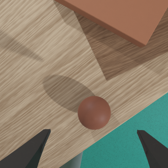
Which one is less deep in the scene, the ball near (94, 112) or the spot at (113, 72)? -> the ball near (94, 112)
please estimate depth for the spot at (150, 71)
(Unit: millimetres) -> 248 mm
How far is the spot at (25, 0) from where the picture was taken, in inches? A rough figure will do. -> 10 in
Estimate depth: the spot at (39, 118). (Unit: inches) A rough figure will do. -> 11 in
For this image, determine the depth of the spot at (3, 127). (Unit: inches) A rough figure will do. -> 12 in
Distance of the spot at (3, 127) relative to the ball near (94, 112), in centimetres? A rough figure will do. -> 20 cm
